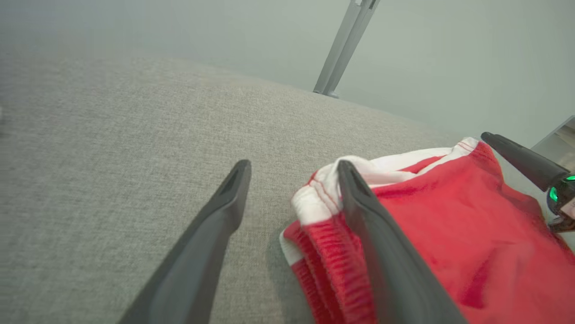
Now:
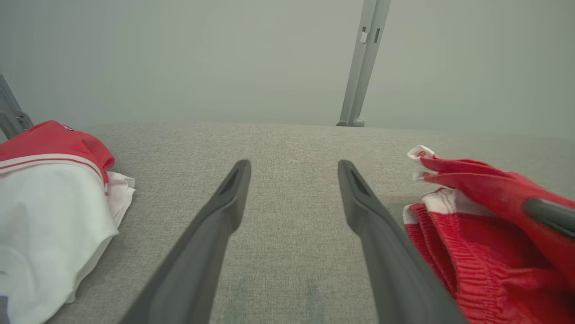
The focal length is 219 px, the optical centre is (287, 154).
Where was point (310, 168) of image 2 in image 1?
[280, 136]
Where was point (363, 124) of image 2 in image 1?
[337, 97]
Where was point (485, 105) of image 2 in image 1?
[453, 104]
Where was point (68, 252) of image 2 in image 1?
out of view
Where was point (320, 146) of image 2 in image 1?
[296, 111]
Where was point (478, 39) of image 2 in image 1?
[469, 34]
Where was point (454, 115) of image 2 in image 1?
[423, 107]
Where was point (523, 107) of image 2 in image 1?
[483, 113]
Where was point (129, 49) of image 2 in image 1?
out of view
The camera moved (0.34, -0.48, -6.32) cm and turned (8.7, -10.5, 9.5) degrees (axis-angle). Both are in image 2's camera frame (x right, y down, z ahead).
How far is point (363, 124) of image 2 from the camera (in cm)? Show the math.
In image 1: (337, 97)
Lens distortion: small
Corrected for the turn = (337, 97) rotated by (-8.7, 10.5, -9.5) degrees = (371, 118)
Shift in x = 371 - 363 = 8 px, too small to triangulate
Depth: about 71.2 cm
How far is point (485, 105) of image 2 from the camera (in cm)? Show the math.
In image 1: (453, 104)
Lens distortion: too large to triangulate
Depth: about 69.1 cm
